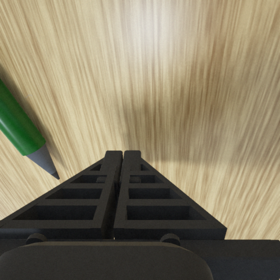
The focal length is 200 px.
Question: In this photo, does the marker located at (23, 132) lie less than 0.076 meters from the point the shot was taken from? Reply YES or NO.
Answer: NO

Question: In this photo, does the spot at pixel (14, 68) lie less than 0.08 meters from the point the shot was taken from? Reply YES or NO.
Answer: NO

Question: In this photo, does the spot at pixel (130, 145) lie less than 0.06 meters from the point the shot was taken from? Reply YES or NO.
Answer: NO

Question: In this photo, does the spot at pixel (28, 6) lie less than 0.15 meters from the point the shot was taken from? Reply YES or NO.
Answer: YES

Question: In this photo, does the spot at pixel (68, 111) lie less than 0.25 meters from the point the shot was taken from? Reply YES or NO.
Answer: YES

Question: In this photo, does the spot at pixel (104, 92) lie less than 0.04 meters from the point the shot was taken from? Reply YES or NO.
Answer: NO

